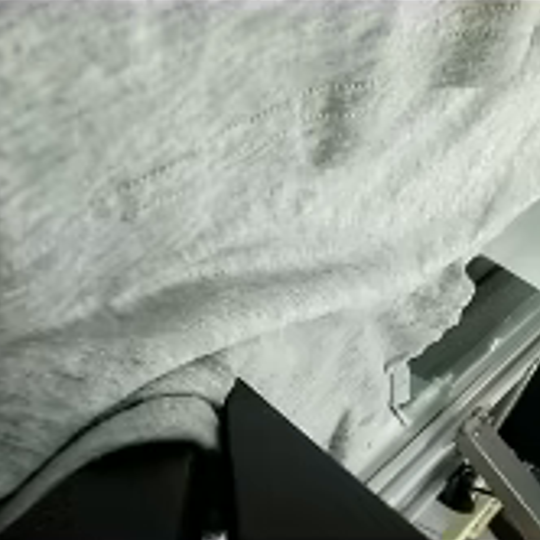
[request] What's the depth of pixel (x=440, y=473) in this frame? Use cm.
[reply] 68.3 cm
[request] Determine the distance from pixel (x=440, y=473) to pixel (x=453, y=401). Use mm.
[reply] 126 mm
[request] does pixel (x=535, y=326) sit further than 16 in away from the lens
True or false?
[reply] true
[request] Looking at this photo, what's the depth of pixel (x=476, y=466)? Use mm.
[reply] 561 mm
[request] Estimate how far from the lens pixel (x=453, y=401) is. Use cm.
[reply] 58.5 cm
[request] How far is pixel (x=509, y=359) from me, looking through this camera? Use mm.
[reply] 634 mm
